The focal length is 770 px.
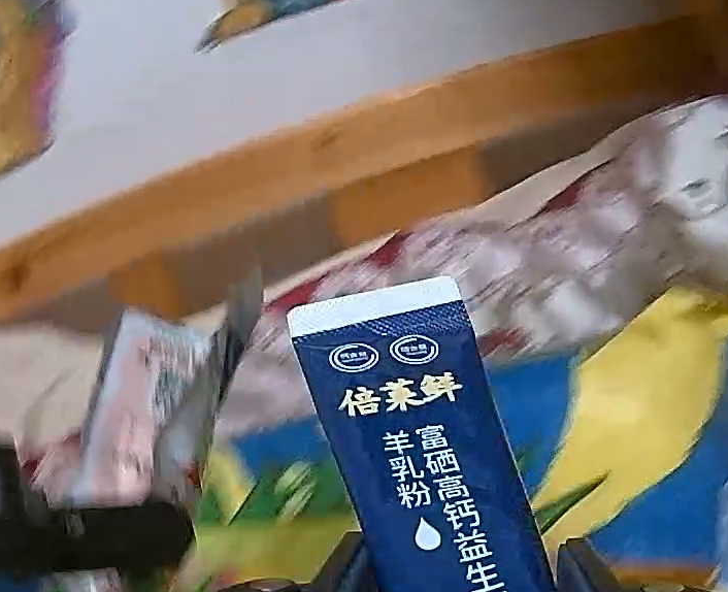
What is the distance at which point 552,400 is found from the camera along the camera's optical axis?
0.378m

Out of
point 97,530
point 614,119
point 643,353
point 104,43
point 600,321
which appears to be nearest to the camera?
point 97,530

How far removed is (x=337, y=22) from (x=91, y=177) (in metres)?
0.254

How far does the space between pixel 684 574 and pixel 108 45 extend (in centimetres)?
60.0

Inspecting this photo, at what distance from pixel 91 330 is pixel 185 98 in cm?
21.0

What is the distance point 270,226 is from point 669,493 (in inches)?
15.52

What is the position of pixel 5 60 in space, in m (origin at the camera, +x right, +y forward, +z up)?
(-0.329, 0.627, 0.217)

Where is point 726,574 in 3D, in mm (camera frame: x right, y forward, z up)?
(124, 233, -95)

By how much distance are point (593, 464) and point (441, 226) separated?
0.228 meters

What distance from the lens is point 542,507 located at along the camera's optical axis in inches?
13.00

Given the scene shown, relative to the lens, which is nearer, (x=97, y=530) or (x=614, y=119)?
(x=97, y=530)

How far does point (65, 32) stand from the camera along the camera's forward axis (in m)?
0.620

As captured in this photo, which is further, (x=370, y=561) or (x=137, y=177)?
(x=137, y=177)

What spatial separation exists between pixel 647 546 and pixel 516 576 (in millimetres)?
174

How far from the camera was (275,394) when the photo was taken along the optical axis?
0.506 meters

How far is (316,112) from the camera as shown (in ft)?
2.095

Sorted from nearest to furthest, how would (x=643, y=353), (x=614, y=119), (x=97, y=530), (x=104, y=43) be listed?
(x=97, y=530), (x=643, y=353), (x=614, y=119), (x=104, y=43)

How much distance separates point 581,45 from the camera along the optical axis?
0.556m

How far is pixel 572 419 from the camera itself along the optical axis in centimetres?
36.6

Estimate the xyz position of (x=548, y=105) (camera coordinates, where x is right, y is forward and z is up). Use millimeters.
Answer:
(137, 568, 148)

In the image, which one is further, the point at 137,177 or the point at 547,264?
the point at 137,177

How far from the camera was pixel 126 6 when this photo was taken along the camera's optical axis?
614 mm

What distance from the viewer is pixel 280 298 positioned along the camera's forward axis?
1.733ft
